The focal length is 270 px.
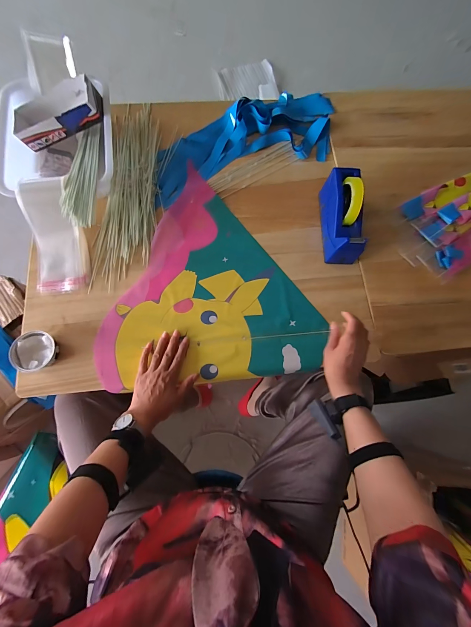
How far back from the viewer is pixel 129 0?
1.722 meters

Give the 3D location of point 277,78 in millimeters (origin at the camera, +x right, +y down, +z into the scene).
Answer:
(242, -1354, 1565)

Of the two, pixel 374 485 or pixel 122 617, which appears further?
pixel 374 485

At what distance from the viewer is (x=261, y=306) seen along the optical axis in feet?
2.074

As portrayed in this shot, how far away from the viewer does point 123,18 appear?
1692mm

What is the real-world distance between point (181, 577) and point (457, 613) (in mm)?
247

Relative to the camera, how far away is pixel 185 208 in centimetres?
67.3

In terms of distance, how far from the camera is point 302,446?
560 mm

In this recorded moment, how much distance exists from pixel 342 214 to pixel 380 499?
53.8 centimetres

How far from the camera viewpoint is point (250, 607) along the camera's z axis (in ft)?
0.655

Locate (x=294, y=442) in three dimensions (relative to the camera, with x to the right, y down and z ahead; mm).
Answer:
(128, 278, 585)

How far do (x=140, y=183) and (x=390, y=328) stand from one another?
2.363 feet

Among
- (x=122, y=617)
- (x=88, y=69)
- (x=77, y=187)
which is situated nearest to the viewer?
(x=122, y=617)

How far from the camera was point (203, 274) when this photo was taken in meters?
0.647

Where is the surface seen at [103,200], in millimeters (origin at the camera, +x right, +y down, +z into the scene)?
(-330, -283, 677)

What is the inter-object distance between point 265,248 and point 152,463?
0.516m

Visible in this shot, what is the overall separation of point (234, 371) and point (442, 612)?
417mm

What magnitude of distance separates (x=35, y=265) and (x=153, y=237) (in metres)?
0.274

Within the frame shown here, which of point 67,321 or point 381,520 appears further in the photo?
point 67,321

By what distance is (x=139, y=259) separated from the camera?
64.0 centimetres

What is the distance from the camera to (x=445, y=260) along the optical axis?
0.676 metres

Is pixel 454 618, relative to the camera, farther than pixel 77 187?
No

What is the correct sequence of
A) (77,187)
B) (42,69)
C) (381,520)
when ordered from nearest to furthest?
(381,520)
(77,187)
(42,69)
